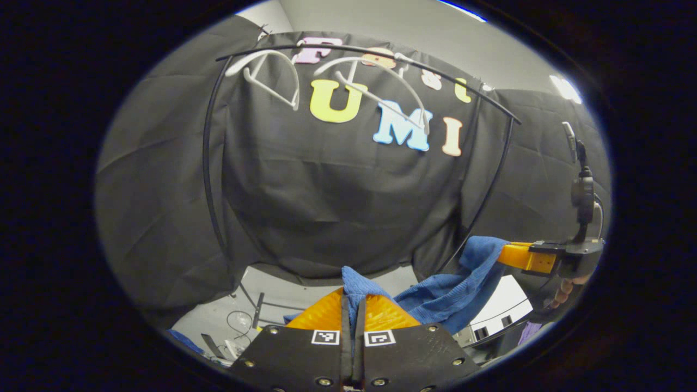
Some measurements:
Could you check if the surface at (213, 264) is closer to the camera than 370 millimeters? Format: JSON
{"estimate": false}
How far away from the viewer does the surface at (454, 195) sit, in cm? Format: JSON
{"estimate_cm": 113}
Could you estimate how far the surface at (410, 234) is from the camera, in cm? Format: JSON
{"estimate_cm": 119}
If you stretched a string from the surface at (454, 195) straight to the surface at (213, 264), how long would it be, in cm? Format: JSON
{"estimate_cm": 173}
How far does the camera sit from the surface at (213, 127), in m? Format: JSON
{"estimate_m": 0.63}
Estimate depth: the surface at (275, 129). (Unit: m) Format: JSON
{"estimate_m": 0.81}
